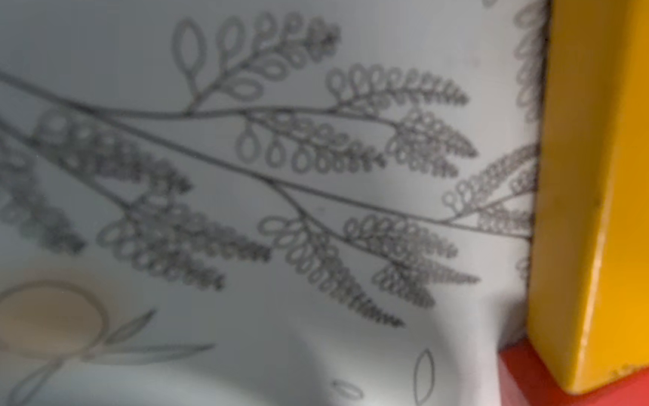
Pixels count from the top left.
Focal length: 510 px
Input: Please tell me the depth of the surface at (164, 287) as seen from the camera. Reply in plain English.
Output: The range from the camera to the surface at (164, 287) is 0.067 metres.
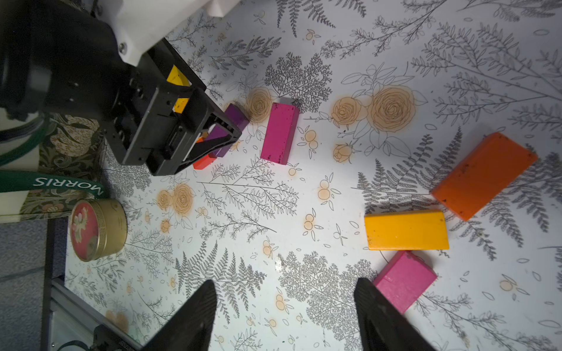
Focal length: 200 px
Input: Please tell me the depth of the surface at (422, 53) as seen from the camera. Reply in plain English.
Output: The range from the camera to the surface at (422, 53) is 0.176 metres.
